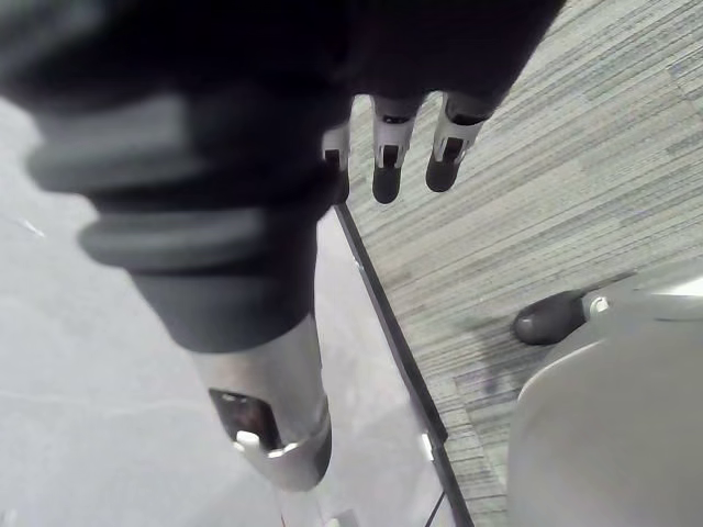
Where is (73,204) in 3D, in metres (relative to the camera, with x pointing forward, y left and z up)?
(0.289, 0.236, 0.062)

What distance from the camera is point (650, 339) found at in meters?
0.20

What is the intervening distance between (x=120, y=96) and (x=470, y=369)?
26.52 inches

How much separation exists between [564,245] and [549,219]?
5.1 centimetres

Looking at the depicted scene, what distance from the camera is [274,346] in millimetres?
60

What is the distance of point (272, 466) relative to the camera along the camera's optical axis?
75 mm

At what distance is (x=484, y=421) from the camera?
605mm

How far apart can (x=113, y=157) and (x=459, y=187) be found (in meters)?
0.68

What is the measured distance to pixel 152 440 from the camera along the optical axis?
0.25 metres

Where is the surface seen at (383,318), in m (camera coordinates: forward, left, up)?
(0.701, -0.089, -0.093)

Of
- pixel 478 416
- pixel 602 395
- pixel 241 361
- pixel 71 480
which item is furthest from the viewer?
pixel 478 416

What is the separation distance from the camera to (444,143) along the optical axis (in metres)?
0.14

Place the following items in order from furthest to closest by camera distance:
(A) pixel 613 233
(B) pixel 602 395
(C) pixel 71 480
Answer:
(A) pixel 613 233 → (C) pixel 71 480 → (B) pixel 602 395

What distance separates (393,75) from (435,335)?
642 mm

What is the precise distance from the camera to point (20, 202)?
0.26m

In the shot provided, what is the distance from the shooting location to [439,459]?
0.62 metres

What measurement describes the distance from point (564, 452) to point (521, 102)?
639 millimetres

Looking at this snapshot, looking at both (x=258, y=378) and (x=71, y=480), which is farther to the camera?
(x=71, y=480)

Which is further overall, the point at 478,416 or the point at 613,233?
the point at 478,416

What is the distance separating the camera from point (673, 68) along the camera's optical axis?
49.5 cm

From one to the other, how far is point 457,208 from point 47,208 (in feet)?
2.01

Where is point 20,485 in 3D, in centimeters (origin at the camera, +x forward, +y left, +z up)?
(18.4, 18.5, -12.2)
